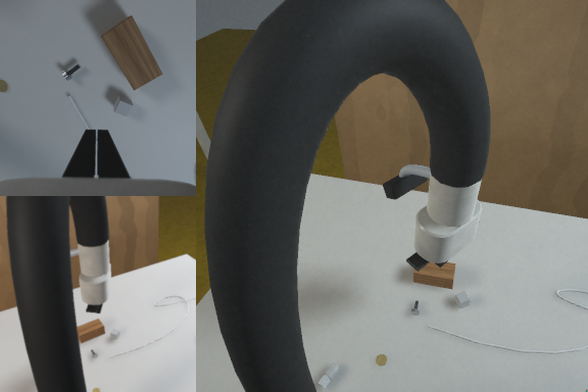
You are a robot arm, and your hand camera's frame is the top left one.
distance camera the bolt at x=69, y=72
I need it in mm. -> 216 millimeters, roughly.
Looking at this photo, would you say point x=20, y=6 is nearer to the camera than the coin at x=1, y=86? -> yep
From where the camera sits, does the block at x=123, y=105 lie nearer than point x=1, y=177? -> yep
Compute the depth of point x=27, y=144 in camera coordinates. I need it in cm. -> Roughly 27.5 centimeters.
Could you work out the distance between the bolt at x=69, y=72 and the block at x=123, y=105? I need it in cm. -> Somewhere around 8.2 centimeters.
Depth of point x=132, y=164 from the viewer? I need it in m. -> Roughly 0.285 meters from the viewpoint.
